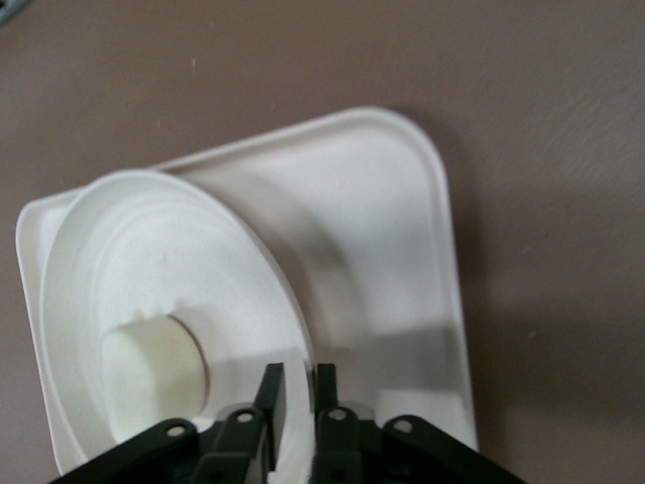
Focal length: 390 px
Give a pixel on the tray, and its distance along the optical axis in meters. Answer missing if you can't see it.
(392, 222), 0.161 m
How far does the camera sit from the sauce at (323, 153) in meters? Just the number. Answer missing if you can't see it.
missing
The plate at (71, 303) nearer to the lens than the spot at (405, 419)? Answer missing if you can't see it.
nope
